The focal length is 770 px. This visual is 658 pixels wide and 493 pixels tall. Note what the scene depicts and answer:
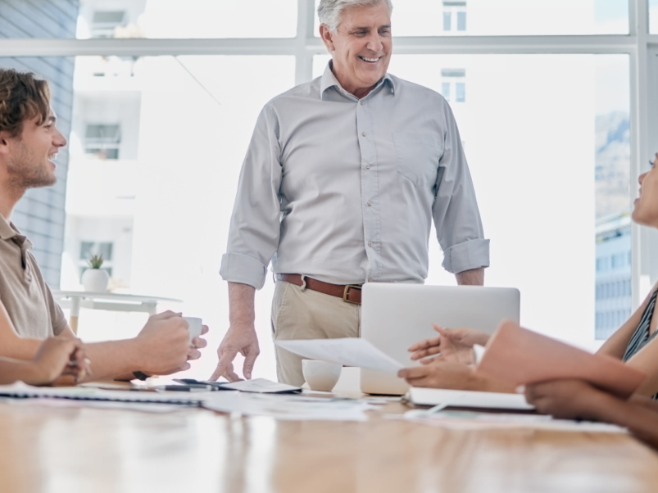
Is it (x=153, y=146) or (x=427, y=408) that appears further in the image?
(x=153, y=146)

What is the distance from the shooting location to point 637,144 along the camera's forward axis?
4.28m

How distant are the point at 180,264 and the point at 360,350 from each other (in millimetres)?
3507

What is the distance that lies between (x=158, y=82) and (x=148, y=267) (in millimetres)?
1128

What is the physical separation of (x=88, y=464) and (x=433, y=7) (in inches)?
167

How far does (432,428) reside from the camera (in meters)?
0.88

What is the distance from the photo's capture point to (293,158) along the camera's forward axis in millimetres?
2422

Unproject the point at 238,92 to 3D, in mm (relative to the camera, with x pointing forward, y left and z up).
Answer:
(4599, 539, 919)

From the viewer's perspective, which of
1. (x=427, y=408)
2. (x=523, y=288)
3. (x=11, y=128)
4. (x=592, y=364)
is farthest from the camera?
(x=523, y=288)

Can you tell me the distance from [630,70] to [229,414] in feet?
13.2

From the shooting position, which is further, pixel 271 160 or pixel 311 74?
pixel 311 74

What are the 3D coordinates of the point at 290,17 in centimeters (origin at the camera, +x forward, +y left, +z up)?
(462, 23, 138)

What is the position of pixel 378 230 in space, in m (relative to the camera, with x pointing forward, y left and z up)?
(2.31, -0.15, 0.05)

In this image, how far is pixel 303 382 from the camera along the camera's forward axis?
2303 millimetres

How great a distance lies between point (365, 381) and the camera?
1654 millimetres

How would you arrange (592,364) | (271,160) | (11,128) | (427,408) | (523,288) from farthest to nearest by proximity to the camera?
(523,288) > (271,160) > (11,128) > (427,408) > (592,364)

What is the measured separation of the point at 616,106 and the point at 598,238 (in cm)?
76

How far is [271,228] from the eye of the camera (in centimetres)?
240

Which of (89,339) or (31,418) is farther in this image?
(89,339)

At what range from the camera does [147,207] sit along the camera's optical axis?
4.63m

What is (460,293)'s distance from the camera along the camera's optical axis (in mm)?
1589

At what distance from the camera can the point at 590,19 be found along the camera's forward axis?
437cm

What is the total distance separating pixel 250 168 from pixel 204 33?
2.51 metres
